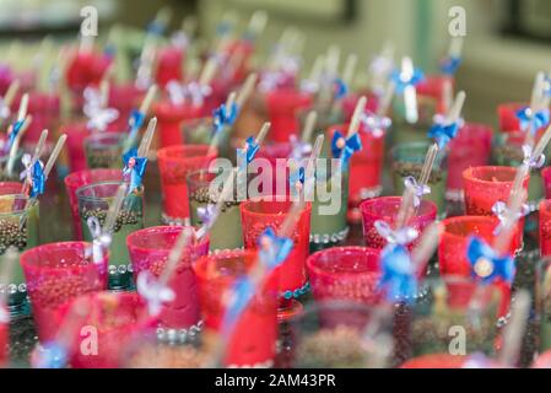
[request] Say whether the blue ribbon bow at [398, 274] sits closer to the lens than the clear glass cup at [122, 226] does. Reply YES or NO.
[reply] YES.
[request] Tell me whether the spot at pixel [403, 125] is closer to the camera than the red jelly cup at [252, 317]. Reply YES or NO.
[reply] NO.
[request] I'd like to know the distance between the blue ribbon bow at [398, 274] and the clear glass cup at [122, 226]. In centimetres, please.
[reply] About 22.2 cm apart.
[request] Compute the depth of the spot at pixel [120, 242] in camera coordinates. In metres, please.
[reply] It's 0.908 m away.
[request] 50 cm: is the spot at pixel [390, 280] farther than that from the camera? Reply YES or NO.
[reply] YES.
